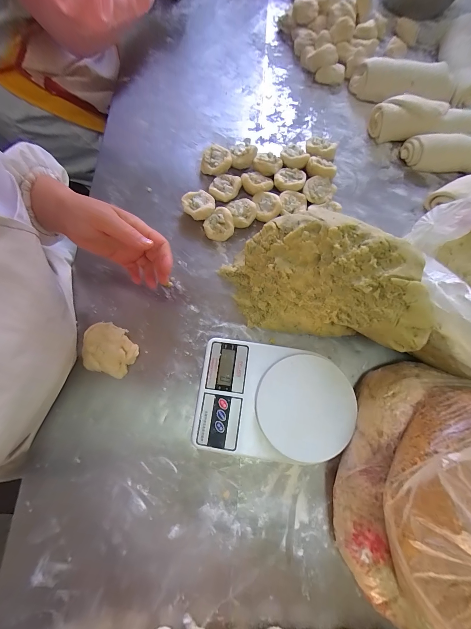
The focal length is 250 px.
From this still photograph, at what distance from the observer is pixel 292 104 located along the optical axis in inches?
19.50

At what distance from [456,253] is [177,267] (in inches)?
16.30

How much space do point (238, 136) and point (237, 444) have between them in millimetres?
535

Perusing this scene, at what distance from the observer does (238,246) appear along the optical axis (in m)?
0.427

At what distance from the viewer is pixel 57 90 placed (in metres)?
0.489

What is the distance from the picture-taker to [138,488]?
341 mm

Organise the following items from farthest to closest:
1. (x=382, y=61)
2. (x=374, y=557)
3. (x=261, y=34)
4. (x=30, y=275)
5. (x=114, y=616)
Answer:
(x=261, y=34) > (x=382, y=61) > (x=114, y=616) > (x=374, y=557) > (x=30, y=275)

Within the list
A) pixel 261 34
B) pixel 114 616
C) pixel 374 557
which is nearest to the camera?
pixel 374 557

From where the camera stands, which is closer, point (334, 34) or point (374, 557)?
point (374, 557)

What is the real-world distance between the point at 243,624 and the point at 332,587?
4.75 inches

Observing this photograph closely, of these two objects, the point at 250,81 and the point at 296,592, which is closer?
the point at 296,592

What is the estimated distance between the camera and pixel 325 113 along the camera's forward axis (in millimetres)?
494

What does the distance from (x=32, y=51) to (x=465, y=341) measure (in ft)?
2.695

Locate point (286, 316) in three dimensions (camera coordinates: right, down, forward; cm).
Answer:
(7.4, 0.3, 36.7)

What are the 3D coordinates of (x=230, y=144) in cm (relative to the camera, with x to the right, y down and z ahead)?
(-1.0, -32.2, 47.3)

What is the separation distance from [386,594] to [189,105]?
2.625 ft

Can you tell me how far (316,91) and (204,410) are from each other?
635 mm

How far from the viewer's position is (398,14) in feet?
1.740

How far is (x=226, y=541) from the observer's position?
332 mm

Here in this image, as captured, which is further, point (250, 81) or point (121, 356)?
point (250, 81)

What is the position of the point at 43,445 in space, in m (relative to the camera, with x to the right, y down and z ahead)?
(-0.263, 0.179, 0.343)

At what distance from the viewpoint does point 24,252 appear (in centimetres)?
23.3

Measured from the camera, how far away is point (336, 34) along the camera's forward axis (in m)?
0.491
